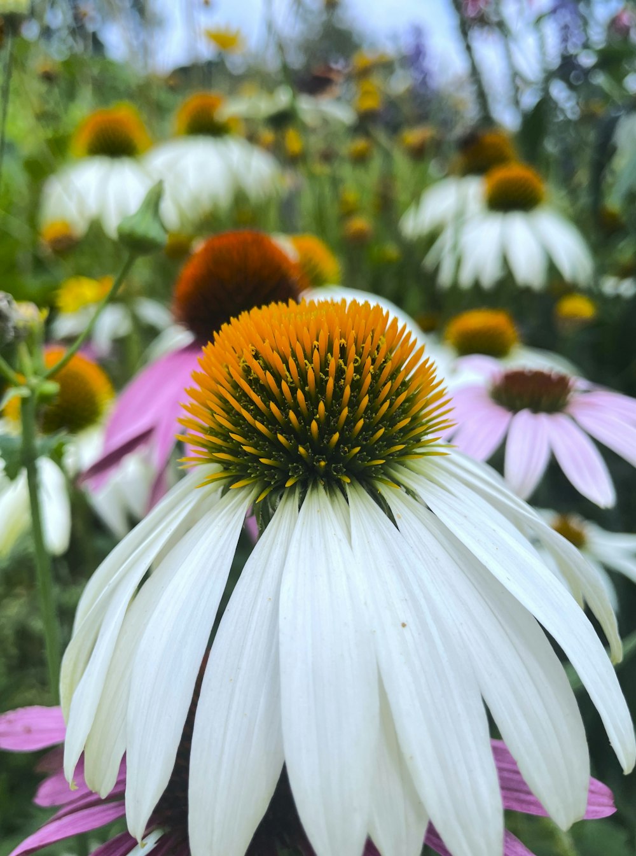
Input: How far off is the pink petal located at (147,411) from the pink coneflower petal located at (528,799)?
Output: That's roughly 122 mm.
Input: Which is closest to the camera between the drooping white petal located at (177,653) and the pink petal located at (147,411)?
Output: The drooping white petal is nearer.
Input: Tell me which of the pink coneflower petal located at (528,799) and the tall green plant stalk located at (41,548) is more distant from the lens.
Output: The tall green plant stalk, by depth.
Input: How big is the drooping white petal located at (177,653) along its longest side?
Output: Around 48 mm, longest side.
